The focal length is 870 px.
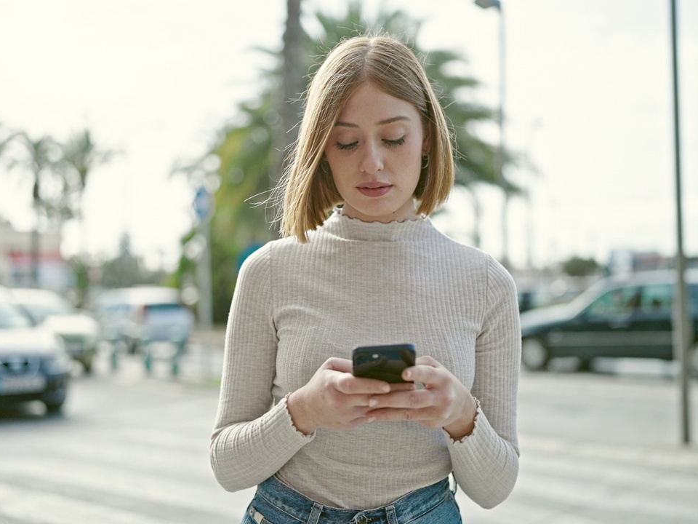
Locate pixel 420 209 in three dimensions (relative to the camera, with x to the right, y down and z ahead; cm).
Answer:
(16, -12, 197)

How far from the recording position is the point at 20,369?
10881 millimetres

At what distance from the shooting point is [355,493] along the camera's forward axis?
1738 millimetres

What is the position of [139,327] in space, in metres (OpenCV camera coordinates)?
(-6.06, 1.88, 24.91)

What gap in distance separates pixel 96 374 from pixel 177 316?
7012 mm

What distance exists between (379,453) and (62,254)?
59.1 metres

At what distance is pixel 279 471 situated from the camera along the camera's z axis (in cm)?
181

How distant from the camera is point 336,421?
1.56m

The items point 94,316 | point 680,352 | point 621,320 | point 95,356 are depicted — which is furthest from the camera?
point 94,316

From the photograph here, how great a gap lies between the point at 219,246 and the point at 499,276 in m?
35.4

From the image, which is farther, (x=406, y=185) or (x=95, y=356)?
(x=95, y=356)

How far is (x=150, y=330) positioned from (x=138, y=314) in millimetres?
924

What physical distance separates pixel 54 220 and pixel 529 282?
25.0 meters

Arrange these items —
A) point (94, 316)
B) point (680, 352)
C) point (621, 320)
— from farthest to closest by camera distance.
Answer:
point (94, 316) → point (621, 320) → point (680, 352)

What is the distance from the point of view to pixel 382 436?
1727mm

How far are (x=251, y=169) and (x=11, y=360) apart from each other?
14645 mm

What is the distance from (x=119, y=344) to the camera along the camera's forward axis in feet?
77.1

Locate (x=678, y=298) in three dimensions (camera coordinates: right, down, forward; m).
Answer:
(3.34, 0.37, 8.84)

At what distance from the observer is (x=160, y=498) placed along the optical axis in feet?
21.7

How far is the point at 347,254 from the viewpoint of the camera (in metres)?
1.85

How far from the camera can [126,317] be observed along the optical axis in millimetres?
25808

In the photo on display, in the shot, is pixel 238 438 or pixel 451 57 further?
pixel 451 57

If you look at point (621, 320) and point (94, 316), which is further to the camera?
point (94, 316)
